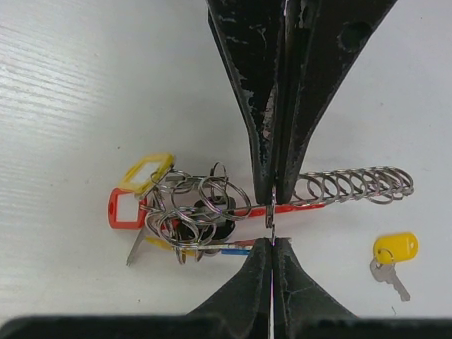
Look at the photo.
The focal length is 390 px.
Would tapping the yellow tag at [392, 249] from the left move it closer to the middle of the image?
No.

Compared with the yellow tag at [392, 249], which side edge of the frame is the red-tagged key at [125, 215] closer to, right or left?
Left.

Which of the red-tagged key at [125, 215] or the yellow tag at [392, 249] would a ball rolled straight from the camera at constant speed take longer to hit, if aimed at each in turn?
The yellow tag.

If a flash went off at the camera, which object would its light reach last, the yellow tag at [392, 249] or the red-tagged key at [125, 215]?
The yellow tag.

